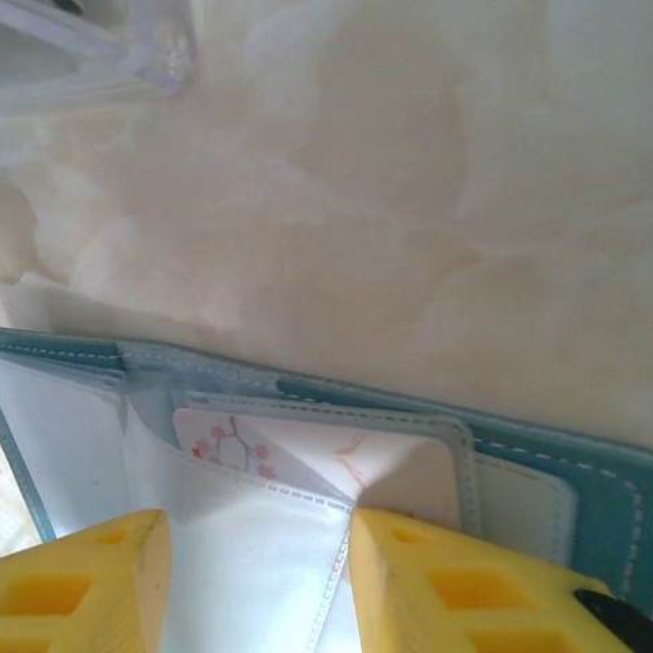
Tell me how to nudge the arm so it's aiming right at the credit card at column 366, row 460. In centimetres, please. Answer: right 1.7 cm / up 1.6 cm
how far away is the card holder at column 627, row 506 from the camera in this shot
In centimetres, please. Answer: approx. 6.9 cm
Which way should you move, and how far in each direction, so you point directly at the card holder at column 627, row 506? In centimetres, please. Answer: right 4.8 cm / up 2.2 cm
